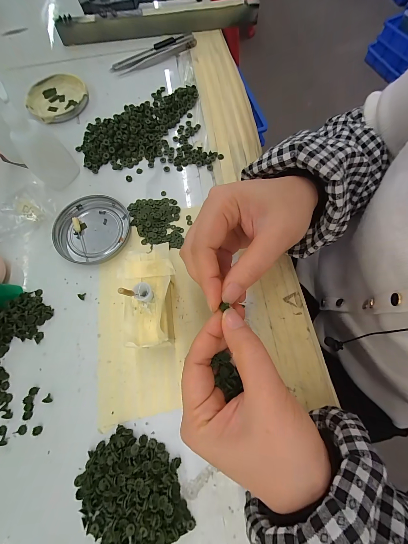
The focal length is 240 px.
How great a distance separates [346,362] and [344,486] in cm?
25.4

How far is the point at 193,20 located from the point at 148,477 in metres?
0.555

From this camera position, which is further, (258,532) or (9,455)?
(9,455)

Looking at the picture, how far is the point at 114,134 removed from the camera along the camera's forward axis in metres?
0.284

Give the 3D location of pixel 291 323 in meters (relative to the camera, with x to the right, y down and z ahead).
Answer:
(0.081, 0.048, 0.220)

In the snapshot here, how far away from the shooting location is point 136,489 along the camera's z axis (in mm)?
172

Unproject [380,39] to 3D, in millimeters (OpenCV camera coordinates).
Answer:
(987, -1306, 1326)

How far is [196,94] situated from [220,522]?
441mm

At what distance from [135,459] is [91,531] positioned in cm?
5.2

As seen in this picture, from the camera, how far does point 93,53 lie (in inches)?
14.10

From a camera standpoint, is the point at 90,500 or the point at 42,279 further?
the point at 42,279

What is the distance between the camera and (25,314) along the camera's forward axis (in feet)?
0.741

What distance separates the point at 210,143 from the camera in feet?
0.943

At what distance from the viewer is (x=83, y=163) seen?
0.287 m

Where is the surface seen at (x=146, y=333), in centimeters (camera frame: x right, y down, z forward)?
(-4.6, 4.9, 18.9)

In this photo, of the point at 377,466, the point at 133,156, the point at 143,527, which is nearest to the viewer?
the point at 377,466

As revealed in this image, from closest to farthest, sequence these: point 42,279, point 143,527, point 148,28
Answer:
point 143,527 → point 42,279 → point 148,28

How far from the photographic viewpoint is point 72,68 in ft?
1.107

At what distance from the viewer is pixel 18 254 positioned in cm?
25.0

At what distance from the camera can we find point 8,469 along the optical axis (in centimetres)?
19.1

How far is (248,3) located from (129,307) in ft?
1.511

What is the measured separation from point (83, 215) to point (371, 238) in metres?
0.292
